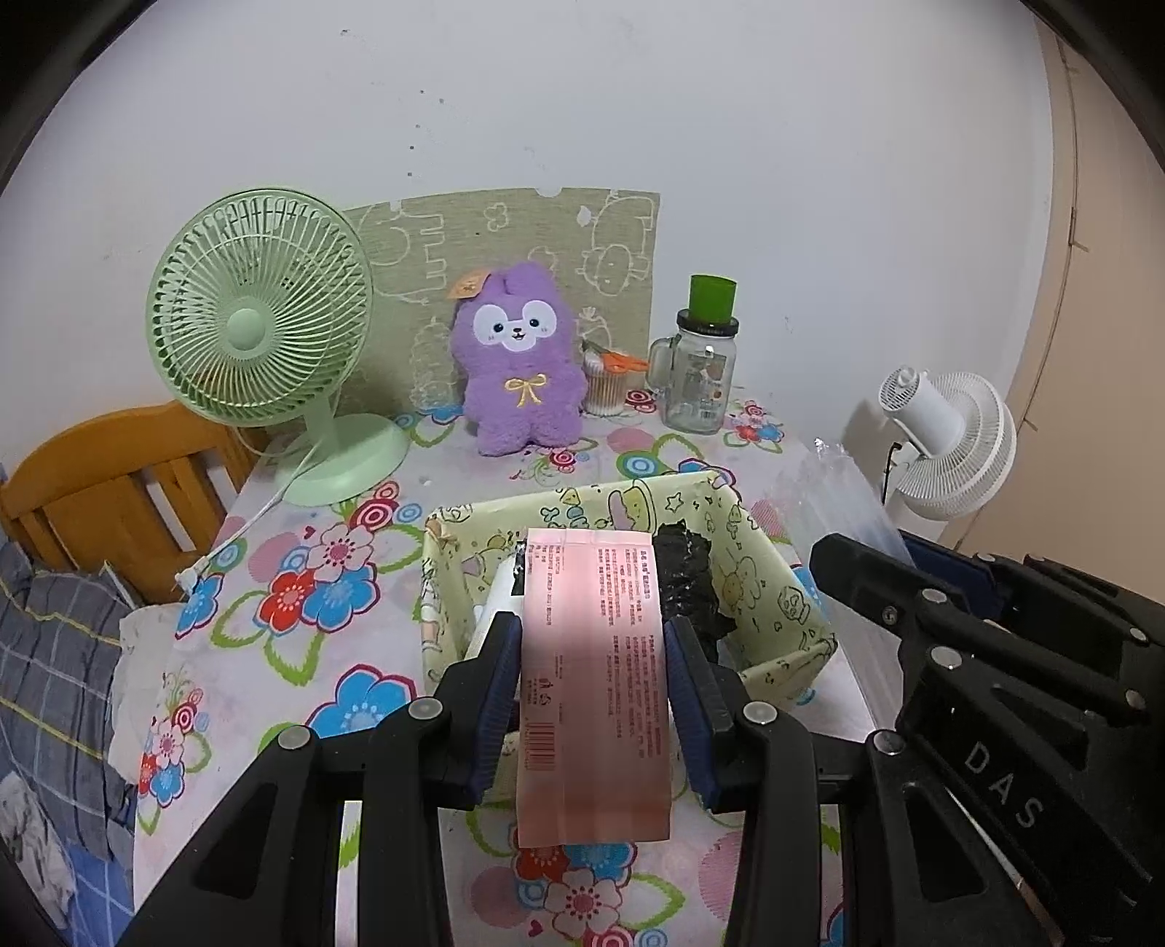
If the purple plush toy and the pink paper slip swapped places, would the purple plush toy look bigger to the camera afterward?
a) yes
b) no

a

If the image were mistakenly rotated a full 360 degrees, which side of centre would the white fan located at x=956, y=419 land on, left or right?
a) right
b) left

a

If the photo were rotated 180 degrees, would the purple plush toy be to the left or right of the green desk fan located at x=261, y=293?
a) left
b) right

a

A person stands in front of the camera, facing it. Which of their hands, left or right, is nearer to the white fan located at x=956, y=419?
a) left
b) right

a

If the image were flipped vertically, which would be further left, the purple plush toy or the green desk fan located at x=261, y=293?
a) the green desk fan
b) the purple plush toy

a

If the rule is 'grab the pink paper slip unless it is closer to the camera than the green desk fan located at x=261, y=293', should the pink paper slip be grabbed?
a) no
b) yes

a

